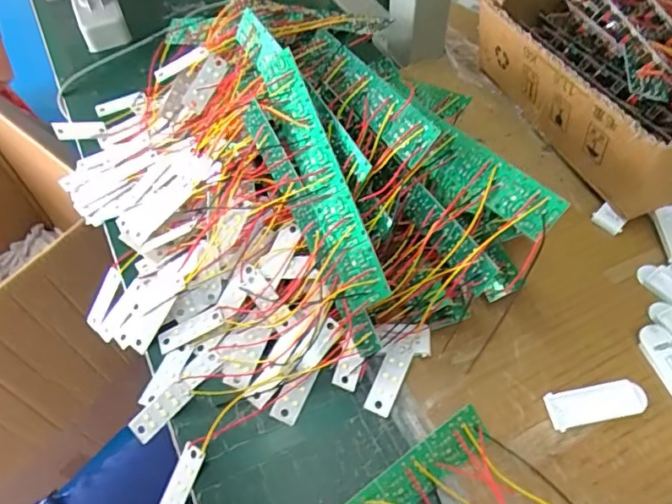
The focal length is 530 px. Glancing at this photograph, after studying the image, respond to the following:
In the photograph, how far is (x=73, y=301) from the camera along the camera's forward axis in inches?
30.13

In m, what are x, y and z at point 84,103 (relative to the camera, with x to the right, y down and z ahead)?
(-0.244, -0.144, 0.518)

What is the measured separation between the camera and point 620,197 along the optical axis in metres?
0.38

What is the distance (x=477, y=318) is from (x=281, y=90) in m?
0.20

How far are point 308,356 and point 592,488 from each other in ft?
0.58

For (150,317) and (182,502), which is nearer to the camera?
(182,502)

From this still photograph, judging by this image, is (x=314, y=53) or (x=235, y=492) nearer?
(x=235, y=492)

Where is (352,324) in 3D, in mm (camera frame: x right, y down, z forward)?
(10, 45, 329)

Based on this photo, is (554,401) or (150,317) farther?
(150,317)

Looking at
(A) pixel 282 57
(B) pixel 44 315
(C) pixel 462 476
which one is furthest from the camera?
(B) pixel 44 315

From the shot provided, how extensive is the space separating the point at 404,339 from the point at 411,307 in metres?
0.02

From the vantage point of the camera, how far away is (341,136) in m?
0.33

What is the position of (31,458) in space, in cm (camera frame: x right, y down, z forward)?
(-45.7, 31.0, 80.0)

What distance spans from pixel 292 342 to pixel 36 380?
60.2cm

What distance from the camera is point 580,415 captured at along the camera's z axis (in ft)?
1.04

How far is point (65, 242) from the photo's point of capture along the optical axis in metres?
0.75

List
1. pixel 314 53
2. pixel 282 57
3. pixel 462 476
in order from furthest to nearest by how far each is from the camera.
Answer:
pixel 314 53 > pixel 282 57 > pixel 462 476

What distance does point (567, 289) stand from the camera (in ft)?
1.19

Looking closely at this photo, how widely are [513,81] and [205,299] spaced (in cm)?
30.5

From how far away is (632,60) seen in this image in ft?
1.20

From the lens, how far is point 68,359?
30.85 inches

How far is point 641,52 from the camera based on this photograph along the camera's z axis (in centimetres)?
35.8

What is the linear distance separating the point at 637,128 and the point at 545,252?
98 millimetres
